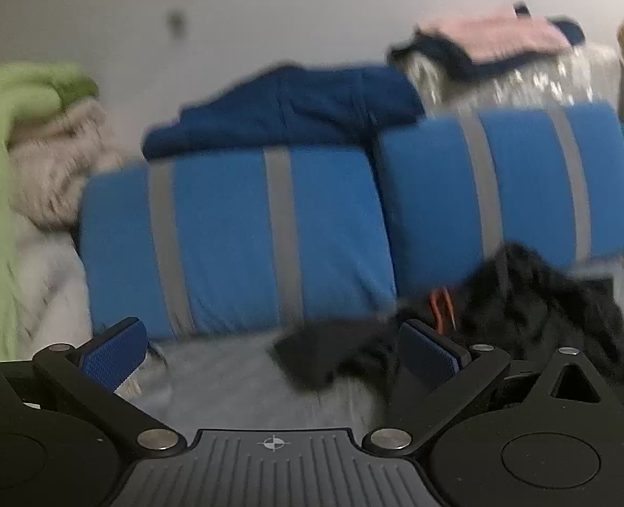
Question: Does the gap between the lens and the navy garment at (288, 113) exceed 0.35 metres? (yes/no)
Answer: yes

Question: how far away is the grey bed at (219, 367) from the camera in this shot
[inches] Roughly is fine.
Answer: 24 inches

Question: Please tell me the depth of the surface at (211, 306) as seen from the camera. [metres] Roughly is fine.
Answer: 0.65 metres

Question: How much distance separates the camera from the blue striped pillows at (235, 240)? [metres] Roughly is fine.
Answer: 0.63 metres

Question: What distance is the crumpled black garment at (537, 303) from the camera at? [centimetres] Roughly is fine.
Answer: 54 centimetres

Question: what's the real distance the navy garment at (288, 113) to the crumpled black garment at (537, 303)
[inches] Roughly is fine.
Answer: 21 inches

